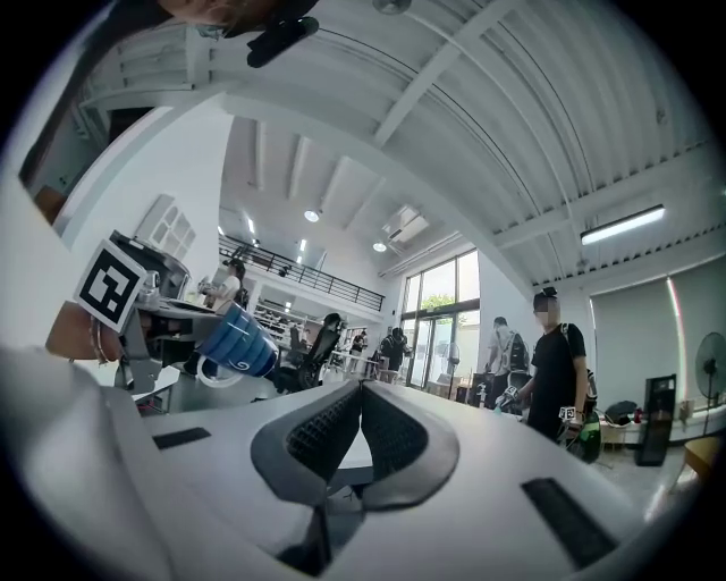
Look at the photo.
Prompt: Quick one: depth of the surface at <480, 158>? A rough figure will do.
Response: roughly 1.2 meters

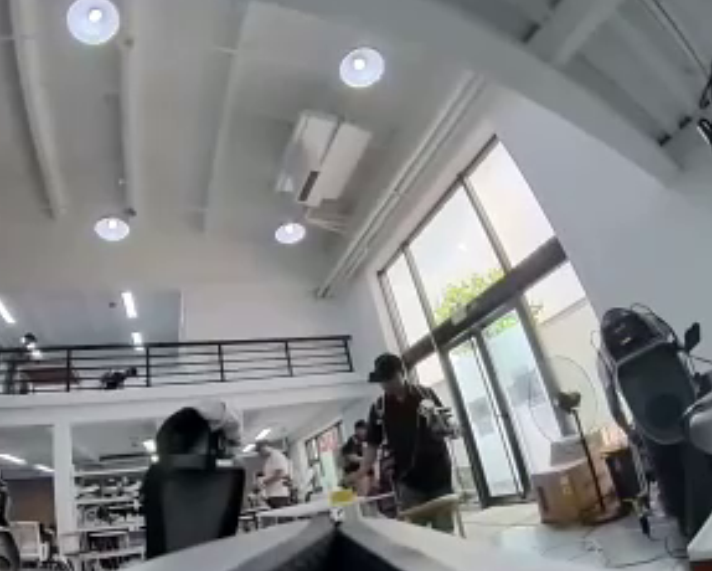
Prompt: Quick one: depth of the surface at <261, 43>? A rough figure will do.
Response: roughly 4.6 meters

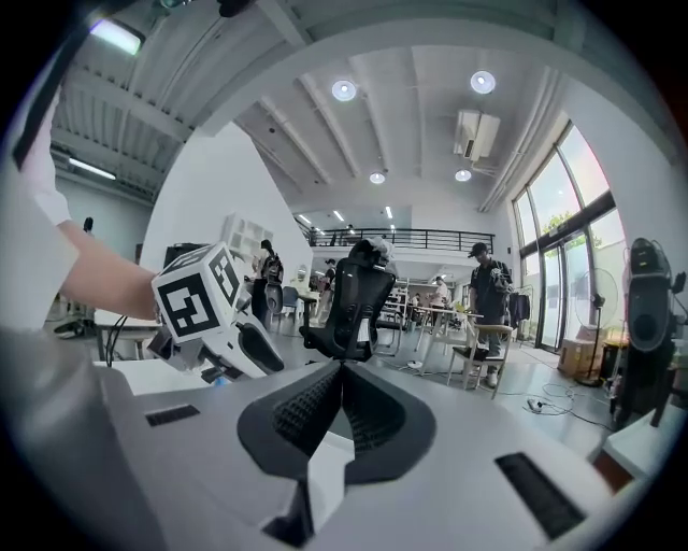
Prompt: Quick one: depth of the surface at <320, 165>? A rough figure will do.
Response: roughly 6.2 meters

